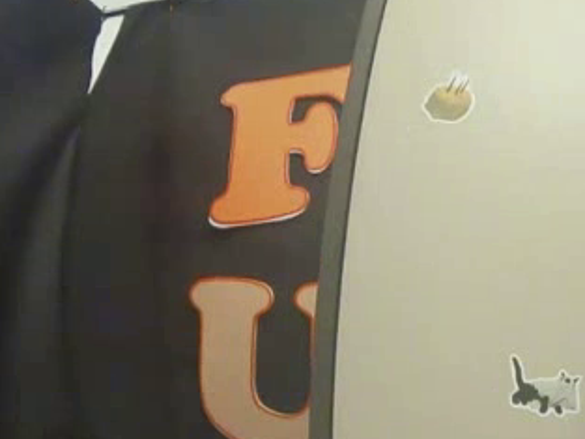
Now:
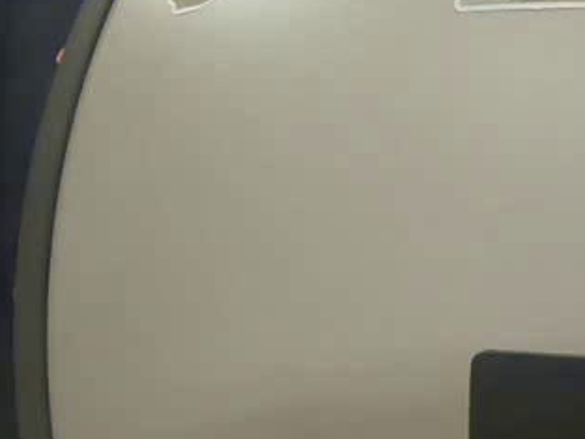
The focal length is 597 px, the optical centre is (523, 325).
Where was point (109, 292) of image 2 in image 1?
[397, 290]
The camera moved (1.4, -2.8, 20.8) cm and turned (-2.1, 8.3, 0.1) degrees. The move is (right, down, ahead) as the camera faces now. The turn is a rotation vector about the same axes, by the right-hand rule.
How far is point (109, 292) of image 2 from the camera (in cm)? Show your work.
Match in image 1: (397, 290)
Lens distortion: too large to triangulate
Estimated depth ≈ 19.7 cm
